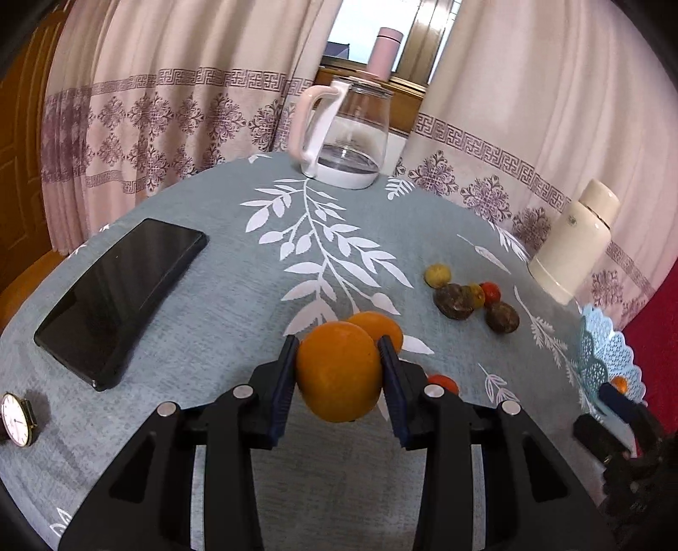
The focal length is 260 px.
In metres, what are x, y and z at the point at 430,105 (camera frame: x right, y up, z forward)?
(0.201, 0.370, 0.444)

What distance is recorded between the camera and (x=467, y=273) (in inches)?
12.31

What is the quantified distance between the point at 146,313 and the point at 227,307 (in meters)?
0.06

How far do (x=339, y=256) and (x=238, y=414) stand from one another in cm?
20.9

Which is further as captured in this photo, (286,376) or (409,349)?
(409,349)

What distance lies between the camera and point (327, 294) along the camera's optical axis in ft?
0.71

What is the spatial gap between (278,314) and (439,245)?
0.850 ft

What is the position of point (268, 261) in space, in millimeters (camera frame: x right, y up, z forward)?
(-60, 14, 223)

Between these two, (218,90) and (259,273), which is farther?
(218,90)

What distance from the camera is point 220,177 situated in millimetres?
312

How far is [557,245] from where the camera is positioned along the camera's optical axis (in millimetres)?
356

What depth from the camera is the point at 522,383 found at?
190 mm

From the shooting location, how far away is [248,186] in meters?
0.32

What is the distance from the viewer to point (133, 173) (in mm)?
667

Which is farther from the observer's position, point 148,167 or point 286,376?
point 148,167

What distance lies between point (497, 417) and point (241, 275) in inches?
7.64

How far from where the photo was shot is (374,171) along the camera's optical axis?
43.8 centimetres
